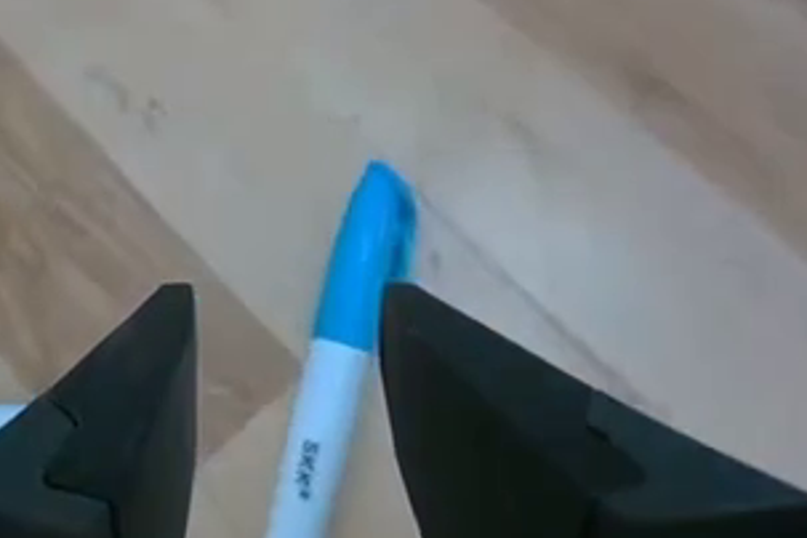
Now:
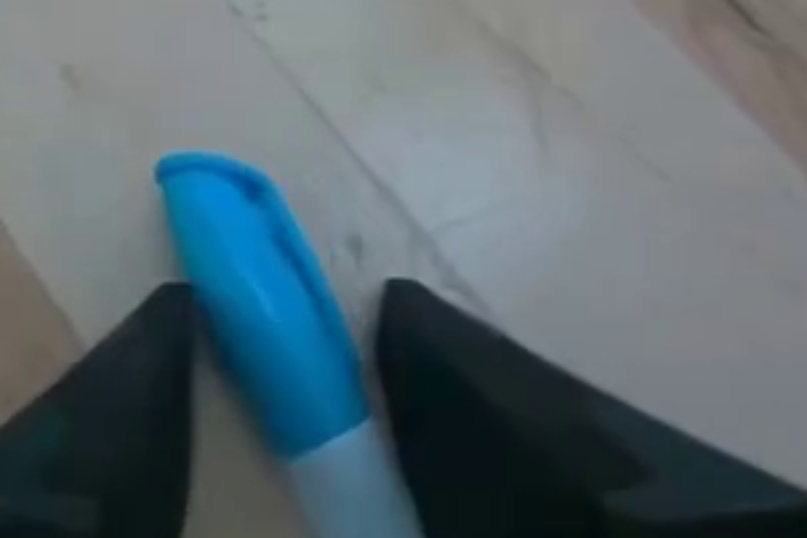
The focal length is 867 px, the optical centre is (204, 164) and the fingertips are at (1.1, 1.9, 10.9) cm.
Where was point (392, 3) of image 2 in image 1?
[437, 115]
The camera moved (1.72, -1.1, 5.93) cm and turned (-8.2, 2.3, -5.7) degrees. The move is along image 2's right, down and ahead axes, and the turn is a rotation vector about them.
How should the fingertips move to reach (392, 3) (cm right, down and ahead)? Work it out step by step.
Match in image 1: (437, 115)
Lens distortion: small
Corrected for the turn = (437, 115) rotated by (8.2, -2.3, 5.7) degrees = (414, 12)
Shift in x = 414 - 392 = 22 px
Pixels from centre = 414 - 204 = 210 px
Depth = (focal length * move right - pixels from centre * move ahead) / shift = (867 * 1.72 - 210 * 5.93) / 22 = (1491.24 - 1245.3) / 22 = 245.94 / 22 = 11.2 cm
Right of the camera = (x - centre x) * depth / focal length = (392 - 204) * 11.2 / 867 = 2.4 cm
Down from the camera = (y - centre y) * depth / focal length = (3 - 164) * 11.2 / 867 = -2.1 cm
From the fingertips = (right, down, depth) - fingertips = (2.4, -2.1, 11.2) - (1.1, 1.9, 10.9) = (1.3, -4.0, 0.3) cm
If I closed now, would that point be between the fingertips? no
